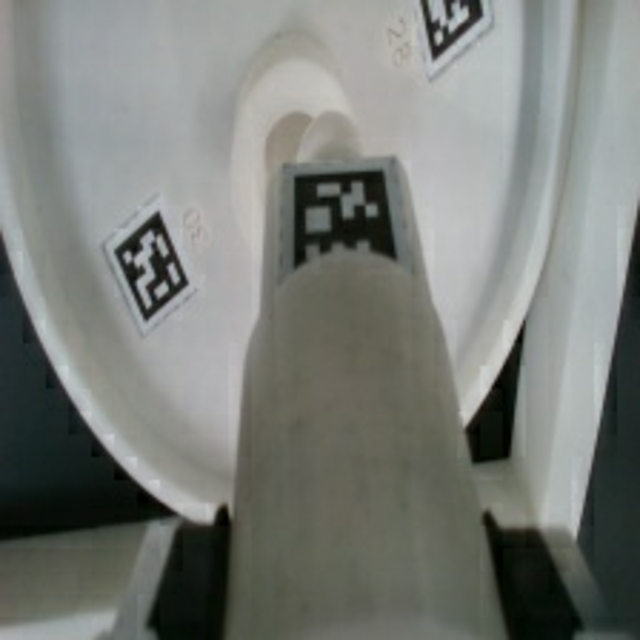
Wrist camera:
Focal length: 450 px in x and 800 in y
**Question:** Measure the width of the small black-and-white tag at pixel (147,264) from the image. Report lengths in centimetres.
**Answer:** 2.4 cm

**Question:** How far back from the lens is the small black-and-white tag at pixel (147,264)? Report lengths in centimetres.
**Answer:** 17.4 cm

